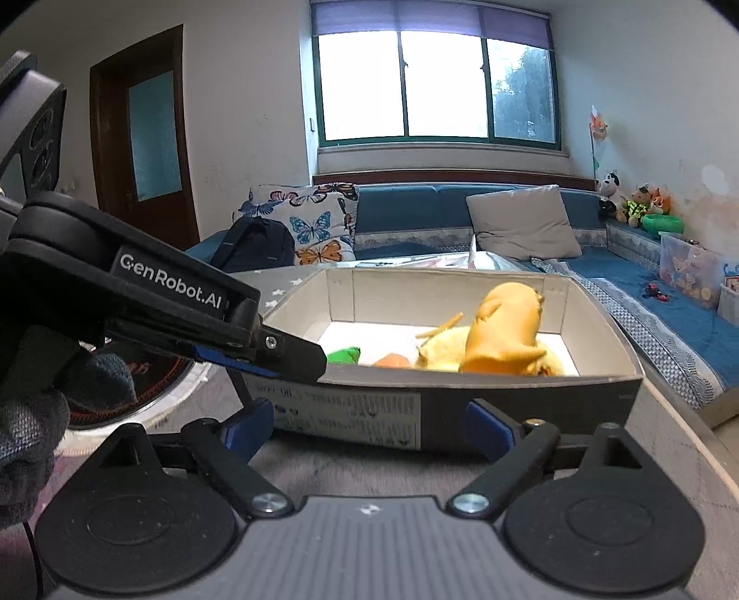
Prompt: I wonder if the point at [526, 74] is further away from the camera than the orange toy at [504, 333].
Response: Yes.

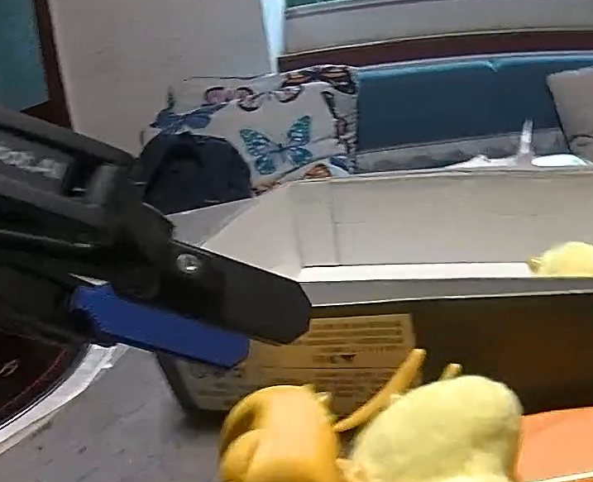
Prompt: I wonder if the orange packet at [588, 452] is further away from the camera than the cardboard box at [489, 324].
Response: No.

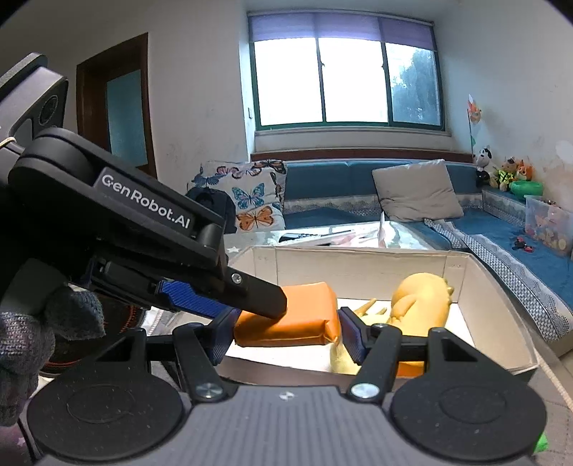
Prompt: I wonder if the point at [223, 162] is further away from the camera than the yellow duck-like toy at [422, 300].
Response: Yes.

